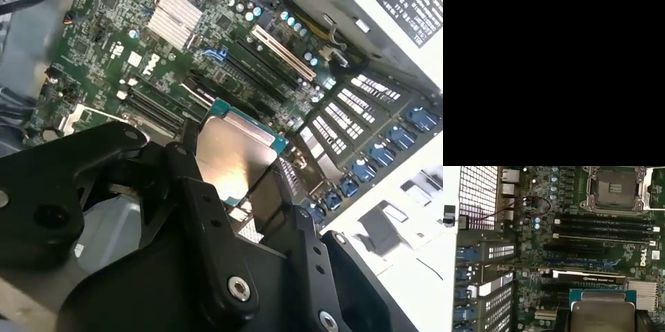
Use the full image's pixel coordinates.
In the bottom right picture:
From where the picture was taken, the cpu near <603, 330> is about fifteen centimetres away.
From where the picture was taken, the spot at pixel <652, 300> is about thirty-three centimetres away.
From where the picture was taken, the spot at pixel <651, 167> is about thirty-two centimetres away.
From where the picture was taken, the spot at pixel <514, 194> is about thirty-three centimetres away.
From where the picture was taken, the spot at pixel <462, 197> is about twenty-four centimetres away.
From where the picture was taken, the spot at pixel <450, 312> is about twenty-two centimetres away.
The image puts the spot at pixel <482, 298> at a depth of twenty-six centimetres.
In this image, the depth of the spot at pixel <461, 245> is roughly twenty-four centimetres.
